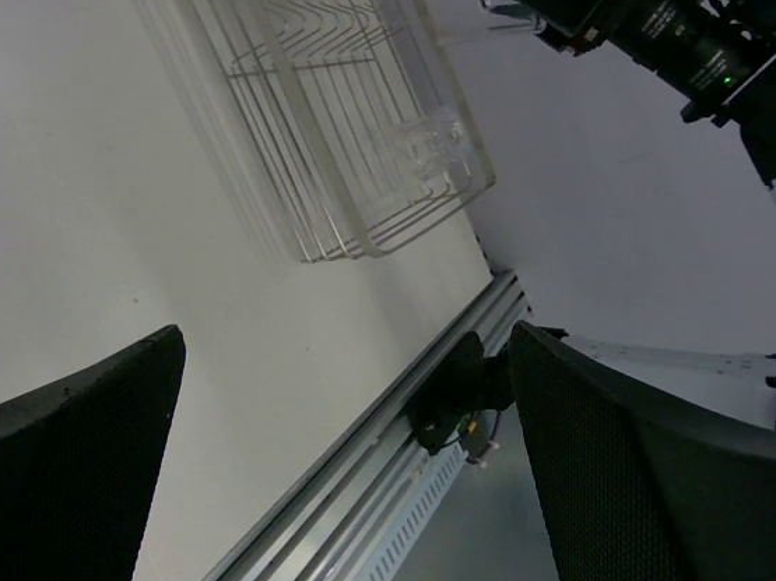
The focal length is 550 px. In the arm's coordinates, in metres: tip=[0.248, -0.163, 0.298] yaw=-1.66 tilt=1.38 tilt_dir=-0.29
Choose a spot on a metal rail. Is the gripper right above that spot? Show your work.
Metal rail: pixel (354, 488)
Spot straight below the gripper: (8, 431)
Gap right in the image: about 0.316 m
Gap up in the image: about -0.024 m
Image right, in the arm's axes = (cos(yaw), sin(yaw)) = (cos(-1.66), sin(-1.66)) = (-0.089, -0.996)
Image up, in the arm's axes = (-sin(yaw), cos(yaw)) = (0.996, -0.089)
Move = gap right * image right + gap up * image up = 0.316 * (-0.089, -0.996) + (-0.024) * (0.996, -0.089) = (-0.052, -0.313) m
New position = tip + move = (0.248, -0.163) + (-0.052, -0.313) = (0.196, -0.476) m
Distance to move = sqrt((-0.052)^2 + (-0.313)^2) = 0.317 m
Lined up (within 0.02 m)? 0.317 >= 0.02, so no
